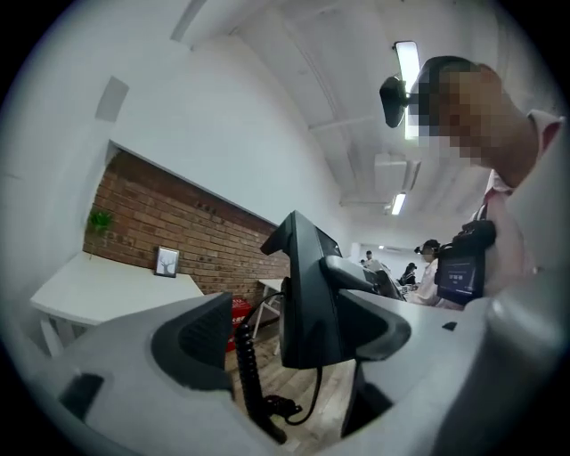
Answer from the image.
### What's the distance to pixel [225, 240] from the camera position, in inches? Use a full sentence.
In camera coordinates, pixel [225, 240] has a depth of 45.9 in.

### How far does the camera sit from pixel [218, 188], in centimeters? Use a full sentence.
The depth of pixel [218, 188] is 92.8 cm.

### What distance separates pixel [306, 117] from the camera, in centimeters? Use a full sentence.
Pixel [306, 117] has a depth from the camera of 172.7 cm.

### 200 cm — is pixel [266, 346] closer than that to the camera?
yes

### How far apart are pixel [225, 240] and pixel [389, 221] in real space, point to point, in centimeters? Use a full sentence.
The vector from pixel [225, 240] to pixel [389, 221] has a length of 423.8 cm.

